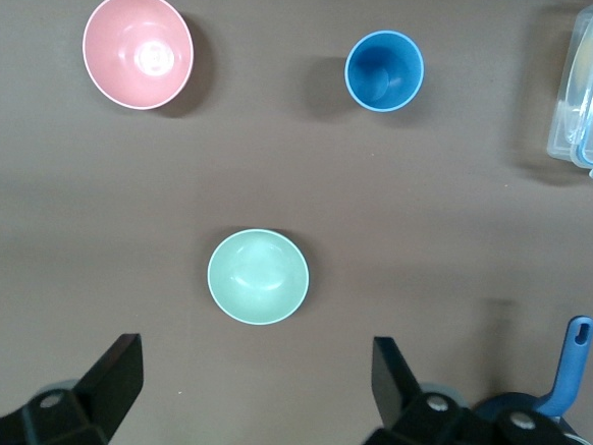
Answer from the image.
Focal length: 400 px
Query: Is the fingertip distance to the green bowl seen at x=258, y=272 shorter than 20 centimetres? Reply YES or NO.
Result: NO
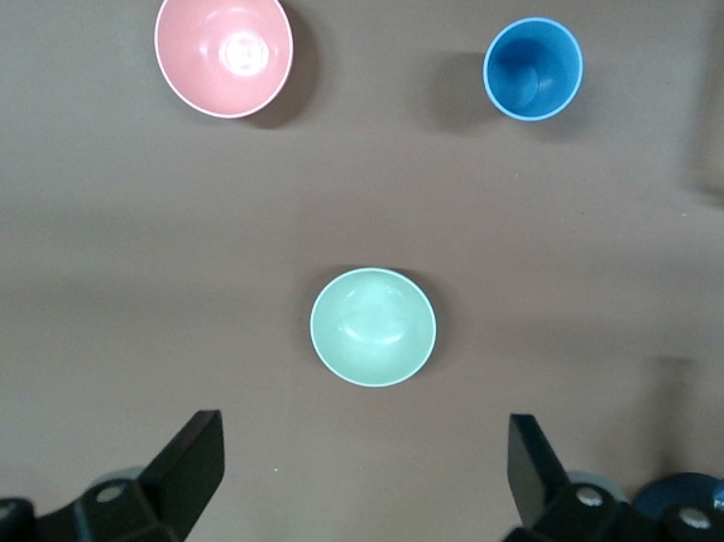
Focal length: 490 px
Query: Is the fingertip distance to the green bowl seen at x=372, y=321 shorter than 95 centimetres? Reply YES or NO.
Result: YES
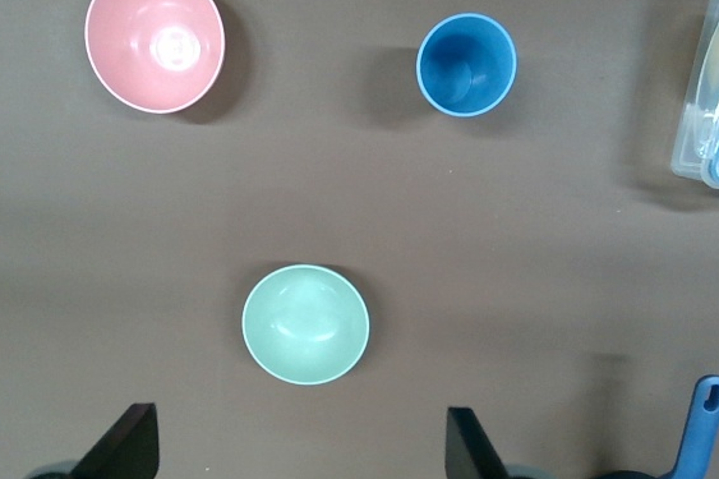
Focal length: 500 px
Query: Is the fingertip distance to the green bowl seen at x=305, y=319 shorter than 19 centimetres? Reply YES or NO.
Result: NO
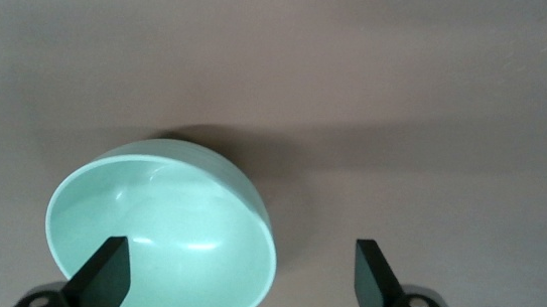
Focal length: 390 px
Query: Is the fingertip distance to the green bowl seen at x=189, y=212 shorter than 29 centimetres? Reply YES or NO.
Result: YES
